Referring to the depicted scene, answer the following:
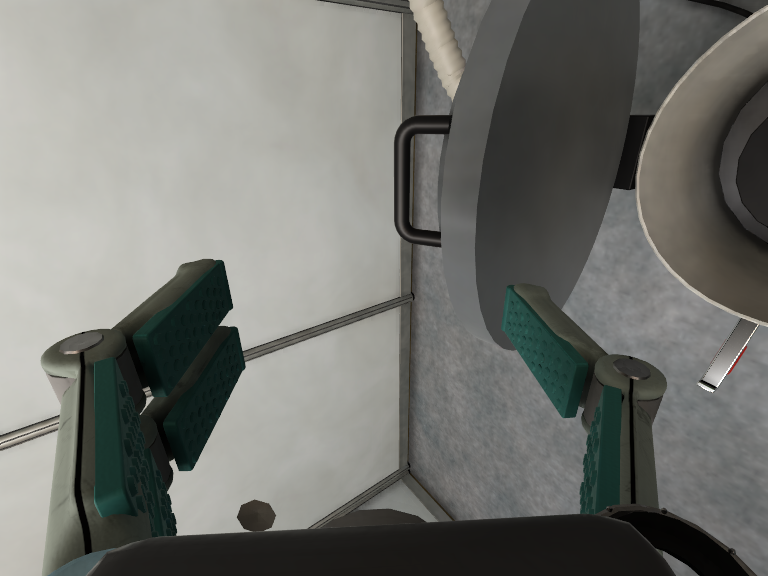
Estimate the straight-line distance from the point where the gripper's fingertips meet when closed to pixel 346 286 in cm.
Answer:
125.0

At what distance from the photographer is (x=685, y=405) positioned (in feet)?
2.830

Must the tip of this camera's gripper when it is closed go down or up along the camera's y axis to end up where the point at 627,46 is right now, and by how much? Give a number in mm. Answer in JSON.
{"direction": "up", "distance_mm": 223}

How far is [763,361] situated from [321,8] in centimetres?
128.2

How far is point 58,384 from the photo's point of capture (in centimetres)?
7.8

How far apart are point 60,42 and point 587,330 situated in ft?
4.384

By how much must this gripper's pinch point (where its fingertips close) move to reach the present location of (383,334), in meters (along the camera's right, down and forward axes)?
(0.002, 0.178, 1.440)

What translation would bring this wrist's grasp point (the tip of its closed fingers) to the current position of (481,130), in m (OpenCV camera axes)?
(0.056, -0.096, 0.072)

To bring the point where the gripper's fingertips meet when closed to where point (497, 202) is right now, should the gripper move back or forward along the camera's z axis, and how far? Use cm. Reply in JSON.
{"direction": "forward", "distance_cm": 9.9}

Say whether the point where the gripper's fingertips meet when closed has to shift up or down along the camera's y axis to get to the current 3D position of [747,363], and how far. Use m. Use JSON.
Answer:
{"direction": "down", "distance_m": 0.136}

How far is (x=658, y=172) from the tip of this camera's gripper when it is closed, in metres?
0.493

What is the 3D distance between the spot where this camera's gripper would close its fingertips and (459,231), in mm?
118

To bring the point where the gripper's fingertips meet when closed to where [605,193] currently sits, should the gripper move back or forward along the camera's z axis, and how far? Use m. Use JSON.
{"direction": "forward", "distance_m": 0.287}

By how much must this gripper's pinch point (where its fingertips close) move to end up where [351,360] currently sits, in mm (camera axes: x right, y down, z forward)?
(-124, 274, 1382)

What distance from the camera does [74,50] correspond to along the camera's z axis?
76.8 cm

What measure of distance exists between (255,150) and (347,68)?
36.5 cm

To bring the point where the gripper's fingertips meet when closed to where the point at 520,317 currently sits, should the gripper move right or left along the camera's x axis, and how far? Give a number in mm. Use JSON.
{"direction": "right", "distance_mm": 49}

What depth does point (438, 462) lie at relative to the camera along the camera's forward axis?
1777 mm

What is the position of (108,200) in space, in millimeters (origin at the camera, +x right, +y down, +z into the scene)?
(-634, -201, 883)

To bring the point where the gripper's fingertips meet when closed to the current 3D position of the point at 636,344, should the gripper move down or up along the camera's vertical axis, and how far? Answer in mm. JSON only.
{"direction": "down", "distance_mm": 122}
